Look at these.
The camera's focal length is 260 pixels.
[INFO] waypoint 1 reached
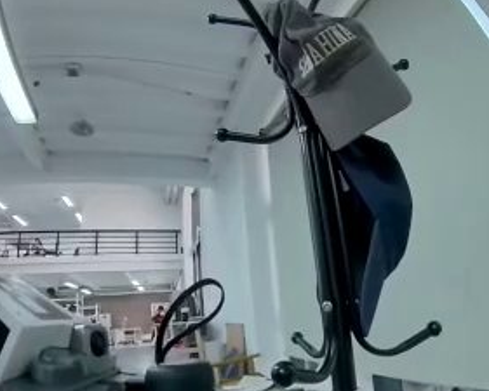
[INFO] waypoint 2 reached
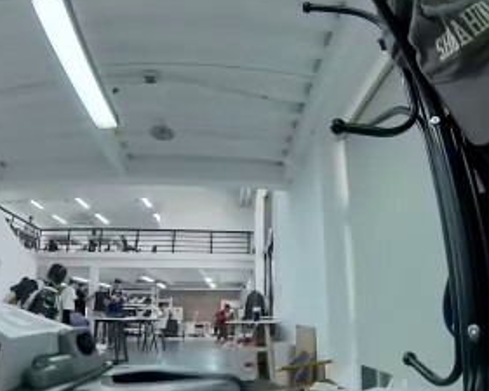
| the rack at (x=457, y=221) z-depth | 0.2 m |
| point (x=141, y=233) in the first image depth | 3.7 m |
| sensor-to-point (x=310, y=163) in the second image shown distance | 2.4 m |
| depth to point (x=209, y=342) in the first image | 2.7 m |
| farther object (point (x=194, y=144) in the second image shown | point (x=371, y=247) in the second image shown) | Point (x=194, y=144) in the second image shown |
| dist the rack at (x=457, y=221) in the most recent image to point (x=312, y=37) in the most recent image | 2.0 m |
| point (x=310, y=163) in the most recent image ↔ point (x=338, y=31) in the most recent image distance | 1.1 m |
